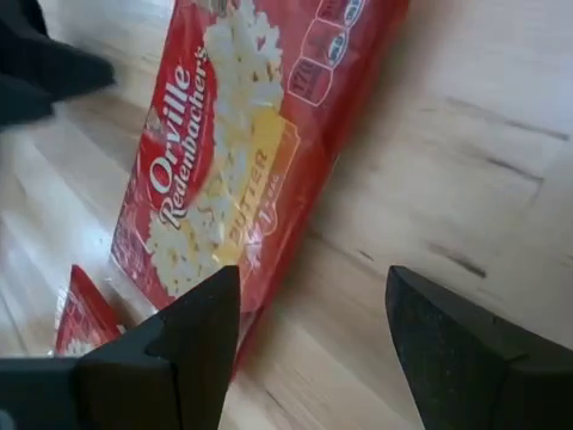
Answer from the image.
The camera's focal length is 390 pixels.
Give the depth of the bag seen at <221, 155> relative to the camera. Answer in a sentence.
From the viewpoint of this photo, the bag seen at <221, 155> is 0.132 meters away.
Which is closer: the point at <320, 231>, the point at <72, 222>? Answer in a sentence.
Looking at the point at <320, 231> and the point at <72, 222>, the camera sits closer to the point at <320, 231>.
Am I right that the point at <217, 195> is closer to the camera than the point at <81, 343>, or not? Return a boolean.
true
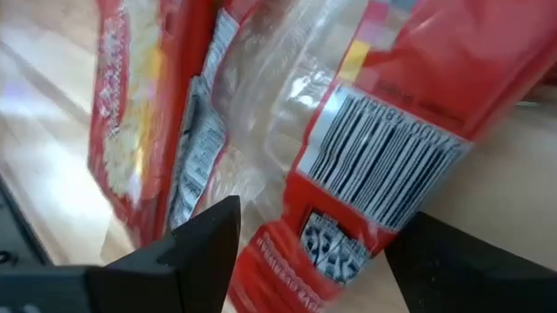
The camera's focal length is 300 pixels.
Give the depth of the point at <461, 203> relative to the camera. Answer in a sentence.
From the viewpoint of this photo, the point at <461, 203> is 0.087 meters away.
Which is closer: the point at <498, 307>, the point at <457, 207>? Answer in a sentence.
Looking at the point at <498, 307> and the point at <457, 207>, the camera sits closer to the point at <498, 307>.
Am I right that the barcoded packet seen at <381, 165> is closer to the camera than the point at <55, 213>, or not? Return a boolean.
true
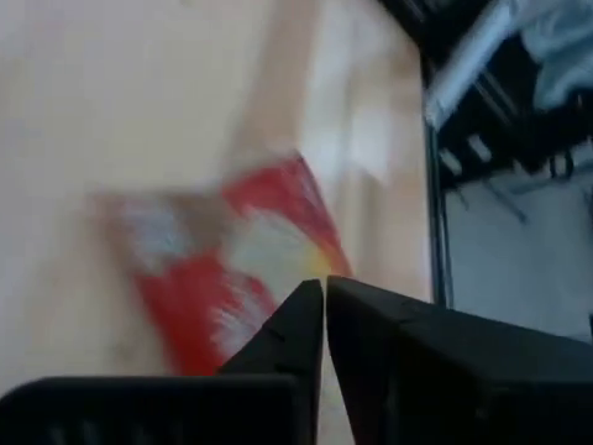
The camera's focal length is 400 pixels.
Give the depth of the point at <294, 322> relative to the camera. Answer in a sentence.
From the viewpoint of this photo, the point at <294, 322> is 0.077 meters away.
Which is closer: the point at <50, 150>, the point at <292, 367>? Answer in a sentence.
Looking at the point at <50, 150> and the point at <292, 367>, the camera sits closer to the point at <292, 367>.
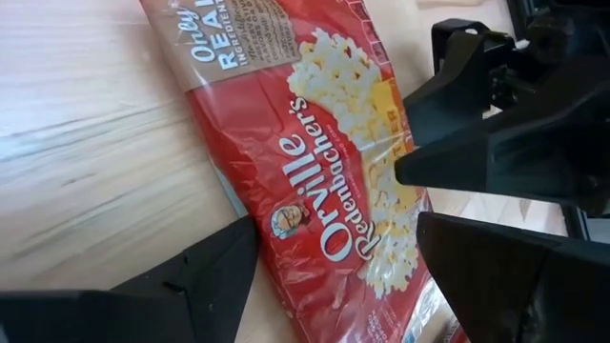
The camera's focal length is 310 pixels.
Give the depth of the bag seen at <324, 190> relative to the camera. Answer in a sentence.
From the viewpoint of this photo, the bag seen at <324, 190> is 0.122 meters away.
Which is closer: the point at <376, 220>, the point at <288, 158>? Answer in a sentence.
Looking at the point at <376, 220> and the point at <288, 158>, the camera sits closer to the point at <288, 158>.
